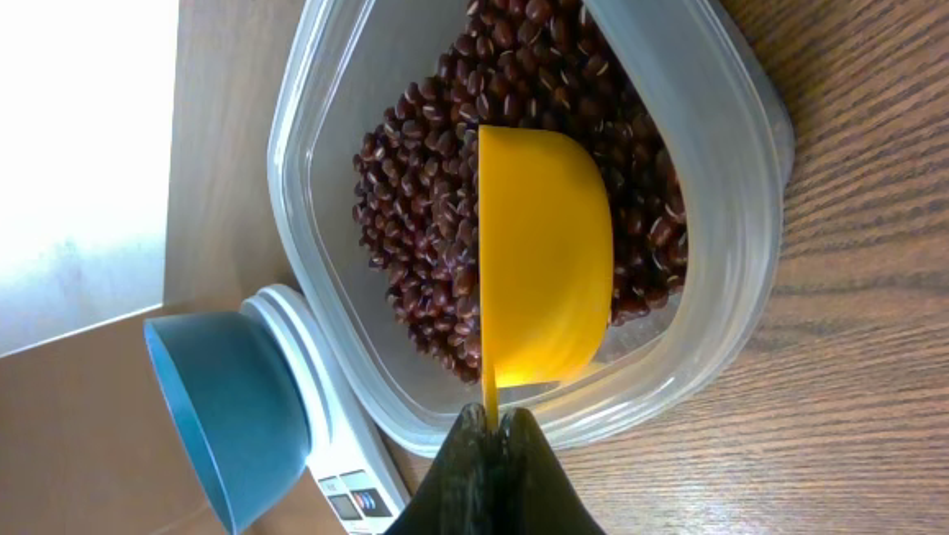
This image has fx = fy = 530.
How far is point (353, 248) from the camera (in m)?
0.196
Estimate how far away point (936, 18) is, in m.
0.104
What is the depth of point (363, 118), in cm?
17.1
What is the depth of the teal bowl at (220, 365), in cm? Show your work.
Physical size ~ 14.2 cm
Opposite edges: (199, 313), (274, 502)
Size in the image = sqrt((274 - 199)**2 + (502 - 313)**2) = 203 px
Distance = focal length * physical size / size in the image = 530 * 14.2 / 203 = 37.1 cm
